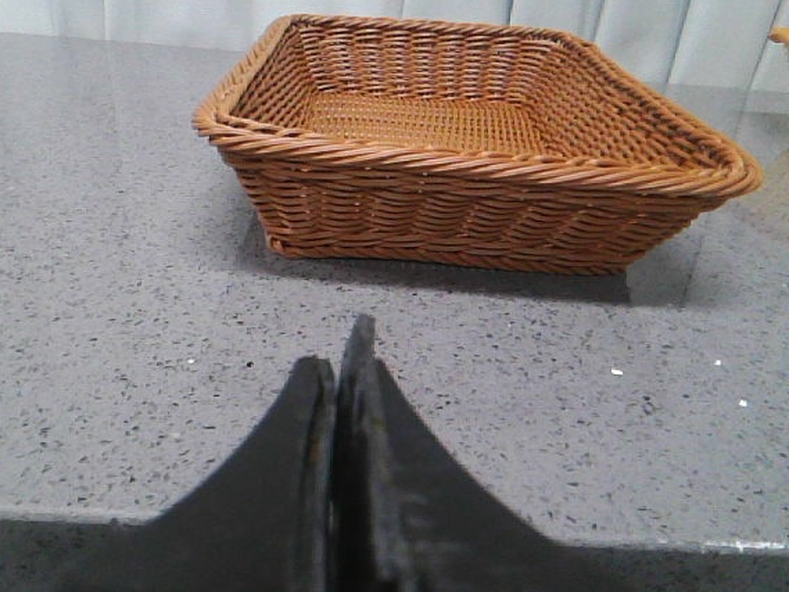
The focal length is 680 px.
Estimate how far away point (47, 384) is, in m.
0.229
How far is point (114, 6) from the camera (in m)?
0.718
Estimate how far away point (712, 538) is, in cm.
19.1
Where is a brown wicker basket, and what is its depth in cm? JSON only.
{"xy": [470, 186], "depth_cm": 27.2}
